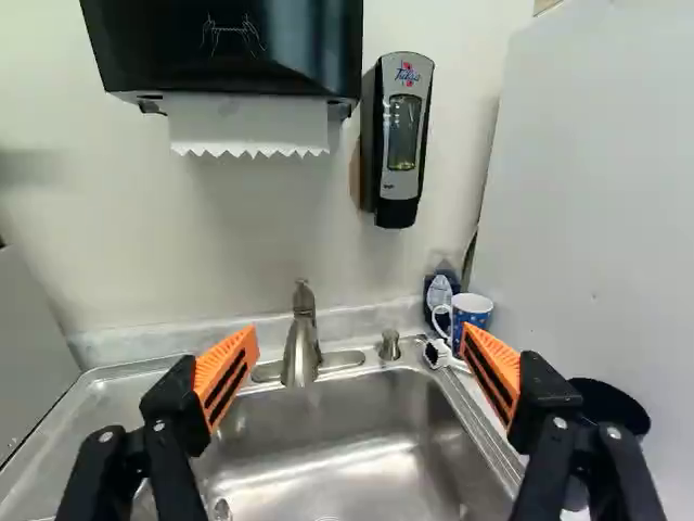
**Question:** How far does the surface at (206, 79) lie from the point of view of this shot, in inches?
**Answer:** 11.3 in

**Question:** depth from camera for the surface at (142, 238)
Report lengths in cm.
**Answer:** 51.7 cm

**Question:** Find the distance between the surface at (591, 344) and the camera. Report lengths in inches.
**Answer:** 14.8 in

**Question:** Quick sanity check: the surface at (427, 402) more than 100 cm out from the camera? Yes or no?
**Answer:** no

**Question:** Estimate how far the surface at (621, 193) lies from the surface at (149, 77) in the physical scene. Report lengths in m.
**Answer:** 0.580 m

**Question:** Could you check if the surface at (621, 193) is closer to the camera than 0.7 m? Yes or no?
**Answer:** yes

